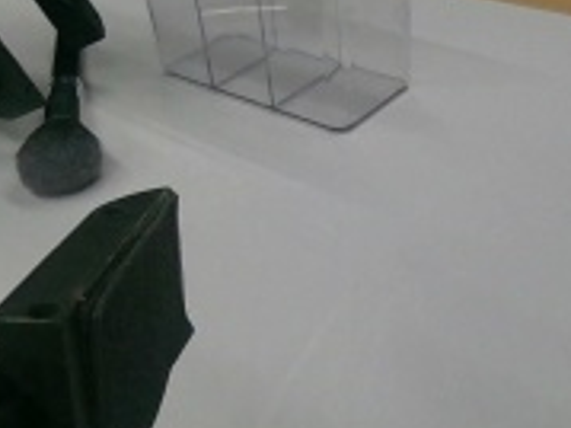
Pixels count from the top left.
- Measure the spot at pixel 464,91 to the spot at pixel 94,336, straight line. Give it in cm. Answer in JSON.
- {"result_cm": 29.8}
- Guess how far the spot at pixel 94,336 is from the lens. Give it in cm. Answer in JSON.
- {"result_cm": 7.1}
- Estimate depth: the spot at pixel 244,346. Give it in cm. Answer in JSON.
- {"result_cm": 22.3}
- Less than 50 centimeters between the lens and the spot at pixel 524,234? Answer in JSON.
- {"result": true}
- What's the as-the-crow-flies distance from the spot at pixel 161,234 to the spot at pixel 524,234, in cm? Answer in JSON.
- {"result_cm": 19.0}
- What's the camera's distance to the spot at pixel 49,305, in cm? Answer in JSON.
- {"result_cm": 7.0}
